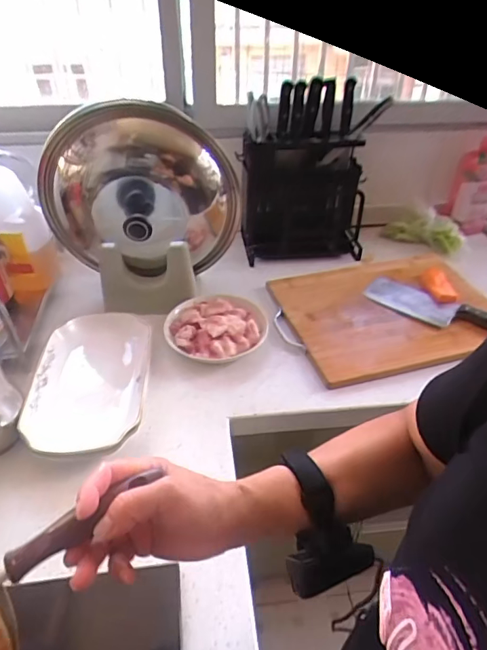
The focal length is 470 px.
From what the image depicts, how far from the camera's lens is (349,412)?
722mm

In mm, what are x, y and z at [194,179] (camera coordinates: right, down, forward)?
(-85, -252, 814)

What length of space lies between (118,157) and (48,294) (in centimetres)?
29.7

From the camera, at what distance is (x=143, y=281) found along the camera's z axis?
0.857 metres

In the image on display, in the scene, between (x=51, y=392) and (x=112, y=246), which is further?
(x=112, y=246)

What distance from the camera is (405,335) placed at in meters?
0.813

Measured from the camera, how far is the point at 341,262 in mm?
983

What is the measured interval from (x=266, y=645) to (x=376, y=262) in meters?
0.941

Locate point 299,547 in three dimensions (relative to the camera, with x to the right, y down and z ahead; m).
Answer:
(0.047, 0.186, 0.394)

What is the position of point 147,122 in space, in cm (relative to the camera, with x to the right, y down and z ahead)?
(-14.6, -30.7, 71.2)

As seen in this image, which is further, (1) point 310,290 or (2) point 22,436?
(1) point 310,290

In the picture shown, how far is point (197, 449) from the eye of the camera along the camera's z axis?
0.664 metres

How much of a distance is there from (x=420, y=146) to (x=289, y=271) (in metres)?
0.378

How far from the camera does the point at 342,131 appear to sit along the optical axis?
934 millimetres

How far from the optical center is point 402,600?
255 mm

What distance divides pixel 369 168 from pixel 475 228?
308 millimetres

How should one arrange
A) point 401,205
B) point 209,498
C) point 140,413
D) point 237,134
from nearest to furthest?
1. point 209,498
2. point 140,413
3. point 237,134
4. point 401,205

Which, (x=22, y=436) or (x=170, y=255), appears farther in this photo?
(x=170, y=255)

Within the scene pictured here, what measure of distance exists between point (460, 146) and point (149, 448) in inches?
35.73

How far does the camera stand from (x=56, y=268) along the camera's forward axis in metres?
0.882

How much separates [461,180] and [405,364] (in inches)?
18.98

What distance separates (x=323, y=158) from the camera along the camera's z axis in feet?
3.078

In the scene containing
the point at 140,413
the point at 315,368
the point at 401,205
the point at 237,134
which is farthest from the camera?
the point at 401,205
